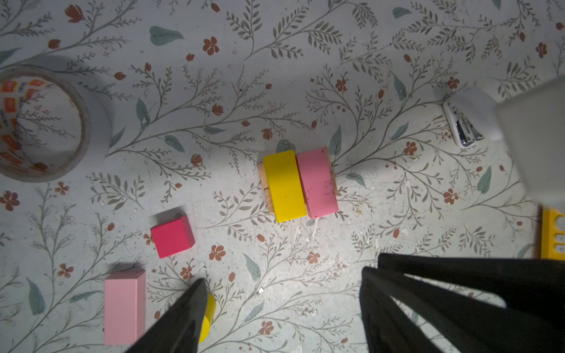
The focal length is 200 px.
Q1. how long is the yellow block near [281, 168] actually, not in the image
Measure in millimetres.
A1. Roughly 60 mm

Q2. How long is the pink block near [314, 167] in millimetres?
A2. Roughly 60 mm

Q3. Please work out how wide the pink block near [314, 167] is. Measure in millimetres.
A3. Roughly 30 mm

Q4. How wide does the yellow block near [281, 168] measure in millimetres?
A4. Roughly 29 mm

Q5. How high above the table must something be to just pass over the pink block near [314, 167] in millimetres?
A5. Roughly 29 mm

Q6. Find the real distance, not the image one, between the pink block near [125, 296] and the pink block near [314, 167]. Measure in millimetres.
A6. Roughly 213 mm

